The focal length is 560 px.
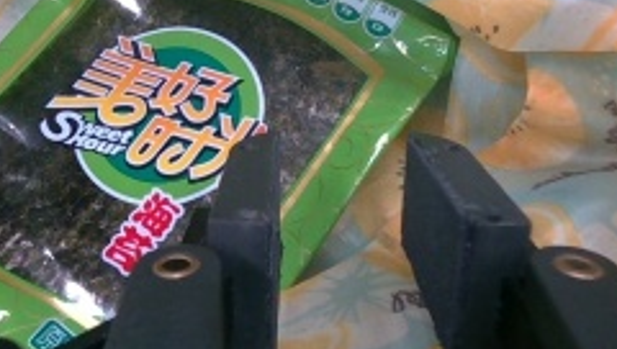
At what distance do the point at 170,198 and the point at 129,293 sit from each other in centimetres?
7.2

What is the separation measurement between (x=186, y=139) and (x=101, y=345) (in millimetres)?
78

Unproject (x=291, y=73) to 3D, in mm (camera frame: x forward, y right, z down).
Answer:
(147, -4, -27)

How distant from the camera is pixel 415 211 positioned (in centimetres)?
9.6

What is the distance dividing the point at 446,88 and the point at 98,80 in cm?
9.2

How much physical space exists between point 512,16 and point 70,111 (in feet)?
0.364

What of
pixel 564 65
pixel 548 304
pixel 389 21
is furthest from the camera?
pixel 389 21

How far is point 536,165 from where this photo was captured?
13.3 centimetres

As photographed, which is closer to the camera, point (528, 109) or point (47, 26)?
point (528, 109)

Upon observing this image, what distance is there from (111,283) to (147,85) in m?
0.052

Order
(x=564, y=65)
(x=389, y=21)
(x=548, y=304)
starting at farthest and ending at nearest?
(x=389, y=21) → (x=564, y=65) → (x=548, y=304)

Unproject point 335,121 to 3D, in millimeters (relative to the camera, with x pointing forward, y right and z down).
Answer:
(141, 7, -13)

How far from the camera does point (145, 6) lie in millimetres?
154

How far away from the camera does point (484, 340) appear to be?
0.258ft

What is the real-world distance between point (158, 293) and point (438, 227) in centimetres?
4.2

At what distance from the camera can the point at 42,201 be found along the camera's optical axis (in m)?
0.138

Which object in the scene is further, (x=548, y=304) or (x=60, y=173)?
(x=60, y=173)

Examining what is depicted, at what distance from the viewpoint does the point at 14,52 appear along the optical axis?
14.9 centimetres

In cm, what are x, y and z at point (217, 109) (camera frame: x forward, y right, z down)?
(14.5, -2.4, -1.7)

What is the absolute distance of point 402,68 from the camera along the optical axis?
14.3cm

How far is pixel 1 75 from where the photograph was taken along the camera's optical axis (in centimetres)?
14.7

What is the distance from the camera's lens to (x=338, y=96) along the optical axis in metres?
0.143

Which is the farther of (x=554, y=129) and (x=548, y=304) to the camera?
(x=554, y=129)
